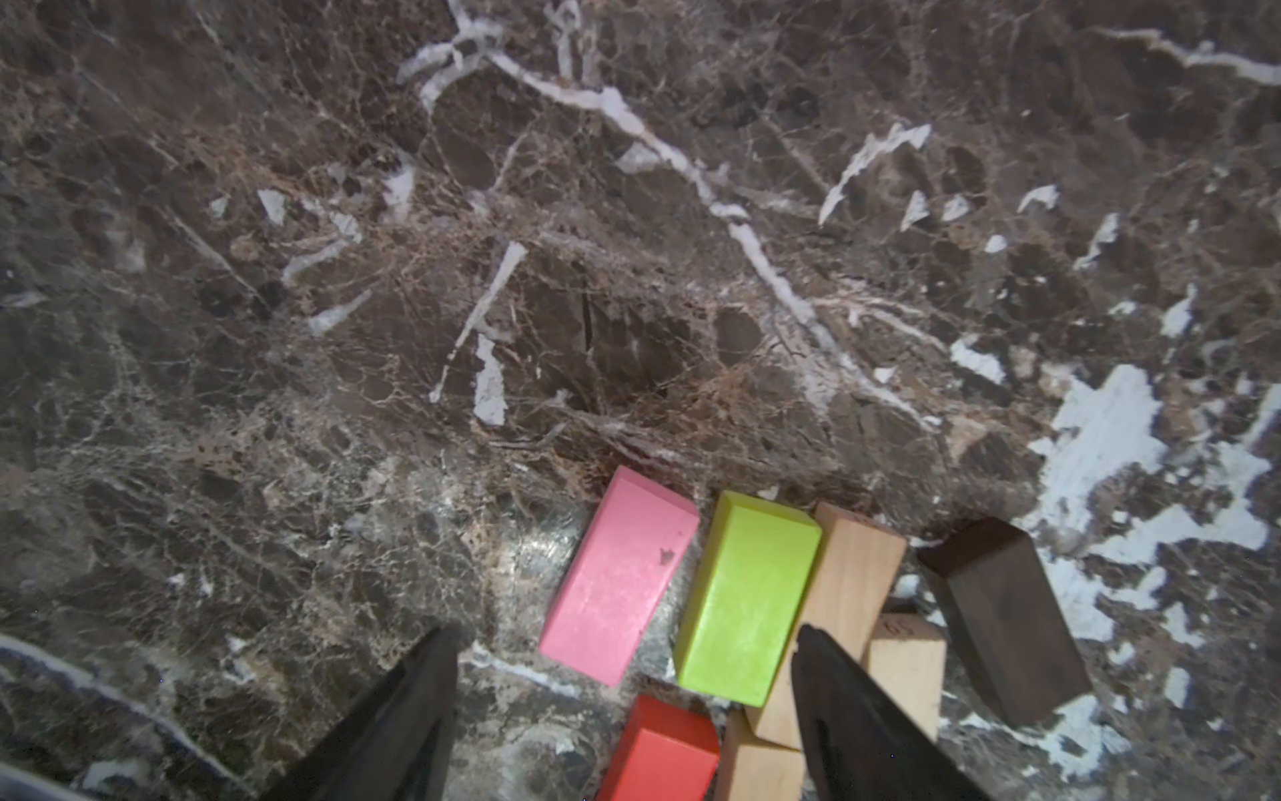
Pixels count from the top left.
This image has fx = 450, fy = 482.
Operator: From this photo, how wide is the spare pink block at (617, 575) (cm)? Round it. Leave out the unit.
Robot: 3
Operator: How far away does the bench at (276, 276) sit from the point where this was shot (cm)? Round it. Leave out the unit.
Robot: 14
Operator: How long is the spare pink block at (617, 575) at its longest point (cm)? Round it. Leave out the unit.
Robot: 6
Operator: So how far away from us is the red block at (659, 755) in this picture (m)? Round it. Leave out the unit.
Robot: 0.15
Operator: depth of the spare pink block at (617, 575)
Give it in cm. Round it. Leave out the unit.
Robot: 14
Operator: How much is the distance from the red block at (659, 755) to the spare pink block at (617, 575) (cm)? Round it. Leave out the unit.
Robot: 6
